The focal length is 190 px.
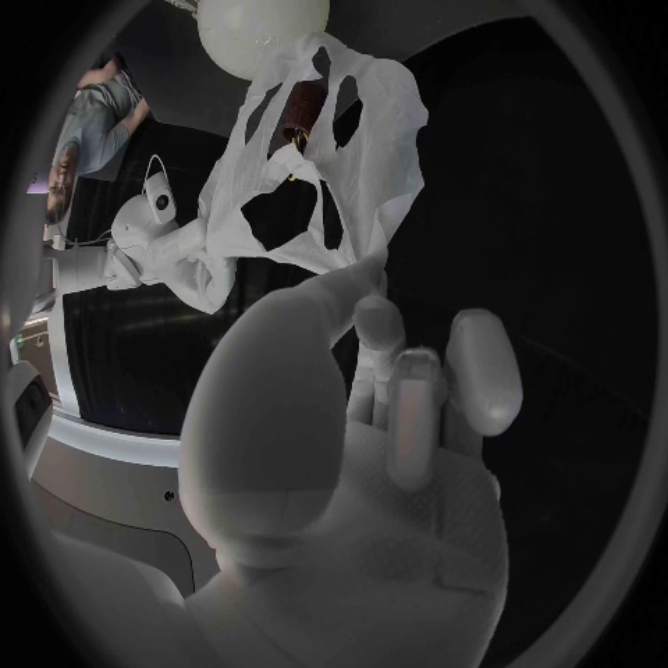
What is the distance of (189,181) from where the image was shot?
0.756 meters

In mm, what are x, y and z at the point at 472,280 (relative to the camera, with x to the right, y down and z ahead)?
(293, -93, 336)

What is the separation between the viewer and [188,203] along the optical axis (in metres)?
0.794

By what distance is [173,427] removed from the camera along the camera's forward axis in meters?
1.029

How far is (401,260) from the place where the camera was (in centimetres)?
49.8

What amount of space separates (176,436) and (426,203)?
1.806 metres

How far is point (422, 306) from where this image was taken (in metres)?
0.441

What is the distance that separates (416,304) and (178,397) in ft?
4.822

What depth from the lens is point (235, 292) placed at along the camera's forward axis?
113.0cm

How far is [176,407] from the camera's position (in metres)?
1.013

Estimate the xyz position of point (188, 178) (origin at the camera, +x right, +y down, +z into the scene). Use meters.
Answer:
(-0.846, -0.716, 0.746)

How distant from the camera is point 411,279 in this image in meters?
0.472

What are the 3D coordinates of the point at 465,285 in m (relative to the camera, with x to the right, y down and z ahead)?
(0.283, -0.084, 0.350)

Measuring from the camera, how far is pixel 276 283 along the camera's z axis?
1.239 metres
